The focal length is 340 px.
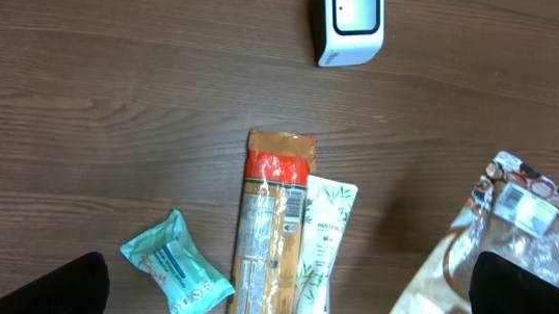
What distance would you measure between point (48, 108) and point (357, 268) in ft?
1.56

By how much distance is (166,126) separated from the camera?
0.46 metres

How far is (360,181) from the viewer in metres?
0.52

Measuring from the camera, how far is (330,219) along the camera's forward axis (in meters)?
0.47

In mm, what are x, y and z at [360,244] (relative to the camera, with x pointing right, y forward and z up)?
(121, 507, -132)

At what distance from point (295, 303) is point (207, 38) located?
385 mm

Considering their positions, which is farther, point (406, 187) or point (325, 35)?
point (406, 187)

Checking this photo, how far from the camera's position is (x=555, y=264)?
32.6 cm

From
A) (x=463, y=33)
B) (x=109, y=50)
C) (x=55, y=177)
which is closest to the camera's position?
(x=55, y=177)

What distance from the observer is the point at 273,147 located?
0.47m

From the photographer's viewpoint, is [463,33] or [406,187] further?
[463,33]

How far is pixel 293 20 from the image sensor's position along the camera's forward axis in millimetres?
517

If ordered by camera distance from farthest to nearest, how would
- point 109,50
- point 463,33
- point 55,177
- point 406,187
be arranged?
point 463,33
point 406,187
point 109,50
point 55,177

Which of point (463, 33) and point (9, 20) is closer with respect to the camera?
point (9, 20)

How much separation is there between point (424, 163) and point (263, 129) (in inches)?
10.66

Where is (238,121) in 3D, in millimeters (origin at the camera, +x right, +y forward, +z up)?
(-59, 481, 51)

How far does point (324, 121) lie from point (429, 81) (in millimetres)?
205

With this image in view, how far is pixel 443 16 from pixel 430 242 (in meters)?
0.39

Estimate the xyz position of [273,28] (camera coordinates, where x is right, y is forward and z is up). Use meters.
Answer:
(-0.009, 0.508, 0.194)

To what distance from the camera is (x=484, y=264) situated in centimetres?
7.5

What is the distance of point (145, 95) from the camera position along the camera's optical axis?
45.5 centimetres

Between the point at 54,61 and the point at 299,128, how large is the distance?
1.109 ft

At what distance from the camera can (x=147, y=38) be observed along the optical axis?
462 mm
